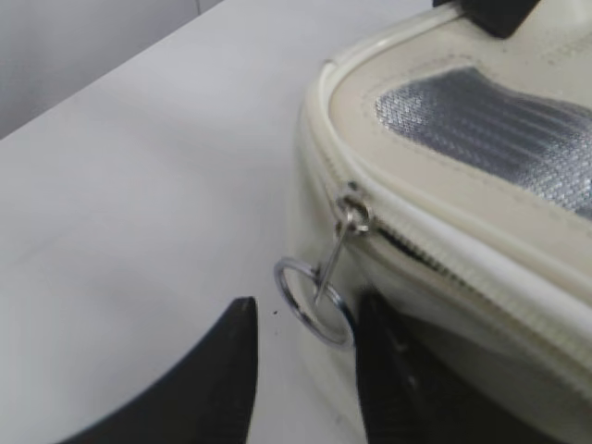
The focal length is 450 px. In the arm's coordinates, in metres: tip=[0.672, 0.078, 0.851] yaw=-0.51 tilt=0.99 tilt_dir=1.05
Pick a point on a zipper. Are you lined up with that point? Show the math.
Zipper: at (444, 254)
Going straight down, the gripper lands at: (298, 419)
Offset right in the picture: about 0.026 m
Offset up in the picture: about 0.003 m
Picture right, in the arm's axes = (cos(yaw), sin(yaw)) = (cos(-0.51), sin(-0.51)) = (0.873, -0.488)
Picture up, in the arm's axes = (-sin(yaw), cos(yaw)) = (0.488, 0.873)
Move = offset right * picture right + offset up * picture up = 0.026 * (0.873, -0.488) + 0.003 * (0.488, 0.873) = (0.024, -0.010) m
New position = tip + move = (0.672, 0.078) + (0.024, -0.010) = (0.696, 0.068) m
Distance to move = sqrt(0.024^2 + (-0.010)^2) = 0.026 m
Lined up (within 0.02 m)? 0.026 >= 0.02, so no
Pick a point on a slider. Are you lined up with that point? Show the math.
Slider: at (351, 217)
Going straight down, the gripper lands at: (298, 419)
Offset right in the picture: about 0.010 m
Offset up in the picture: about 0.017 m
Picture right, in the arm's axes = (cos(yaw), sin(yaw)) = (cos(-0.51), sin(-0.51)) = (0.873, -0.488)
Picture up, in the arm's axes = (-sin(yaw), cos(yaw)) = (0.488, 0.873)
Move = offset right * picture right + offset up * picture up = 0.010 * (0.873, -0.488) + 0.017 * (0.488, 0.873) = (0.017, 0.010) m
New position = tip + move = (0.672, 0.078) + (0.017, 0.010) = (0.689, 0.088) m
Distance to move = sqrt(0.017^2 + 0.010^2) = 0.01972 m
Lined up (within 0.02 m)? 0.01972 < 0.02, so yes
